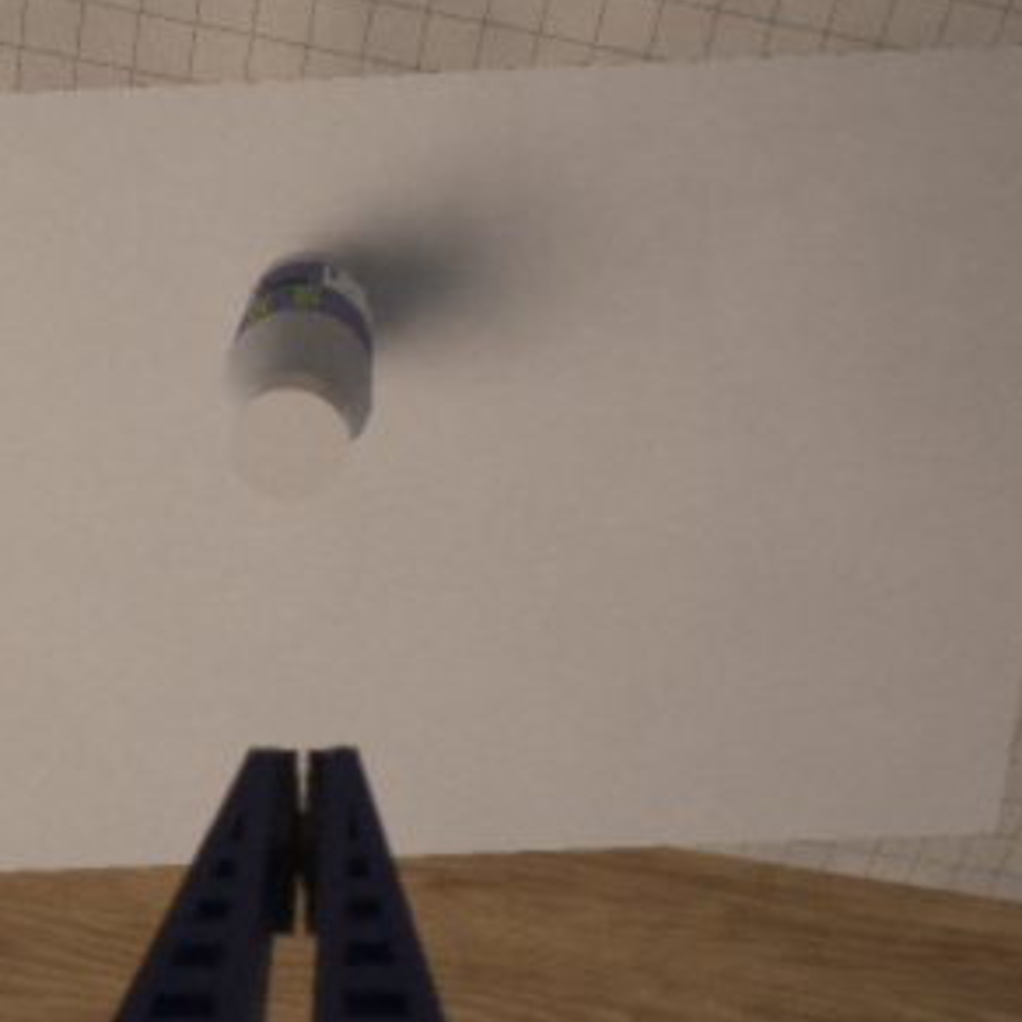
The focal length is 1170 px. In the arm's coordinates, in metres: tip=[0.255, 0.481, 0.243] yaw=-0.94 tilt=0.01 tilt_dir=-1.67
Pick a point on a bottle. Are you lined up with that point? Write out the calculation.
Bottle: at (299, 376)
Where the gripper would land: (332, 369)
Error right in the picture ≈ -0.008 m
Error up in the picture ≈ 0.002 m
Picture right, in the arm's axes = (cos(yaw), sin(yaw)) = (cos(-0.94), sin(-0.94)) = (0.590, -0.808)
Picture up, in the arm's axes = (-sin(yaw), cos(yaw)) = (0.808, 0.590)
Move = error right × picture right + error up × picture up = -0.008 × (0.590, -0.808) + 0.002 × (0.808, 0.590) = (-0.003, 0.008) m
Goal = tip + move = (0.255, 0.481) + (-0.003, 0.008) = (0.252, 0.489) m
Length of the move = √((-0.003)² + 0.008²) = 0.009 m
Lined up (within 0.02 m)? 0.009 < 0.02, so yes
